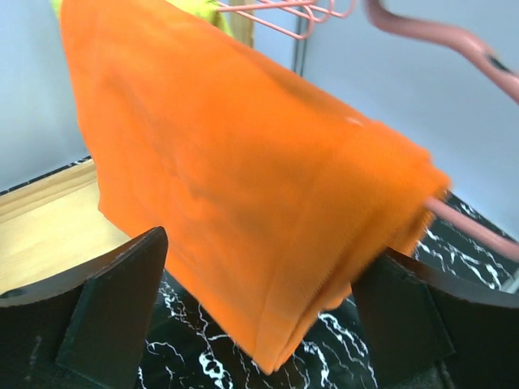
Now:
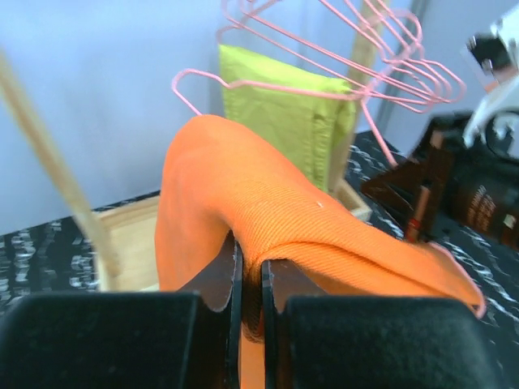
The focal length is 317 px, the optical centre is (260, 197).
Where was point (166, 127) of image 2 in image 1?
[21, 95]
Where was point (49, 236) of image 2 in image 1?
out of view
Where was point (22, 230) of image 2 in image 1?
out of view
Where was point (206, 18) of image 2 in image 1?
out of view
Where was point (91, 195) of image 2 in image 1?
out of view
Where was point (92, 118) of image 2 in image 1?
out of view
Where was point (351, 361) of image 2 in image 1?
on the gripper
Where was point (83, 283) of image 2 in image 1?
out of view
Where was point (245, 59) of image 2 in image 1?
out of view
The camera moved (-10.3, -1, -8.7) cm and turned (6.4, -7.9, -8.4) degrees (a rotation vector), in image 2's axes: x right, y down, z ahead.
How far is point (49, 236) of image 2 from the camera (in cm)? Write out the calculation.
Match in image 1: out of view, so can't triangulate
Depth by eye ≈ 70.8 cm
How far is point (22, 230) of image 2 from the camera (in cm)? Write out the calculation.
Match in image 1: out of view, so can't triangulate
Depth by eye ≈ 71.8 cm
